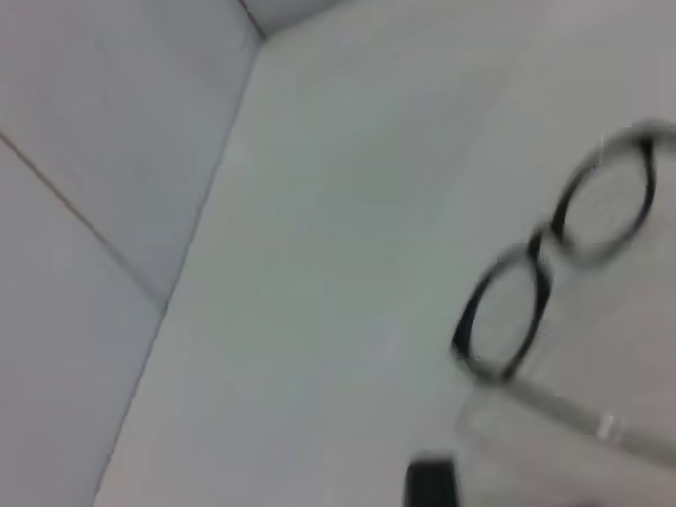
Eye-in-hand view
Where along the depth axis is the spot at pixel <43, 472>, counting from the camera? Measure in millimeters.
around 400 millimeters
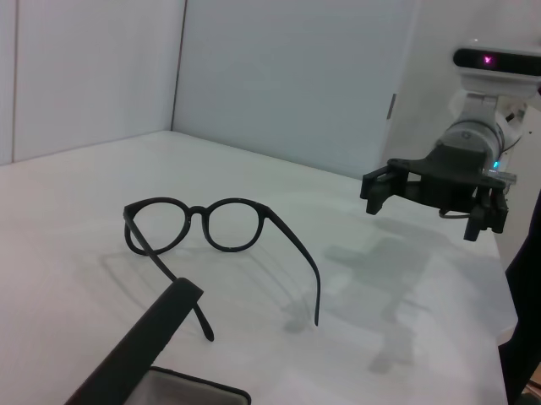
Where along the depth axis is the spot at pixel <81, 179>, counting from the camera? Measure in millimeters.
around 647 millimeters
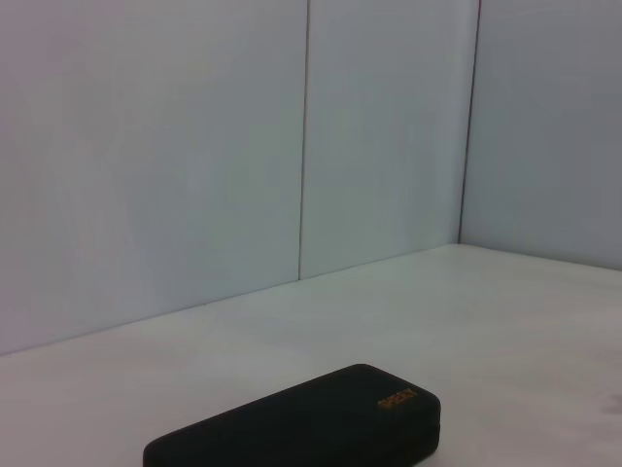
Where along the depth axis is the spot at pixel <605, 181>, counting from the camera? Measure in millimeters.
around 844 millimeters
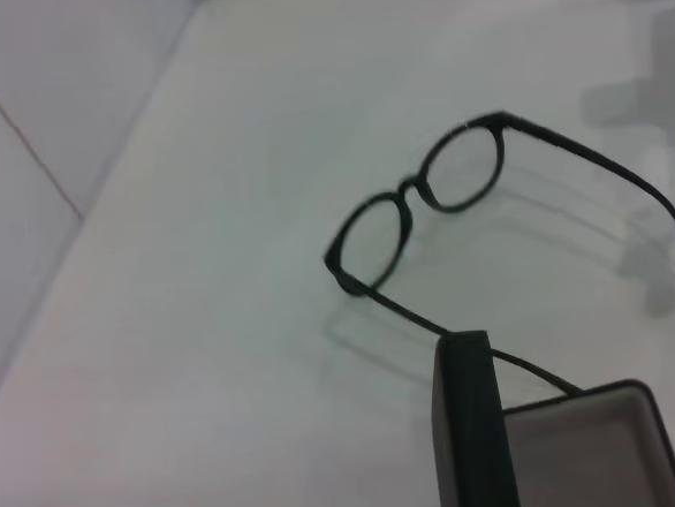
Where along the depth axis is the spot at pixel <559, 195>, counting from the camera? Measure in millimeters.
around 431 millimeters
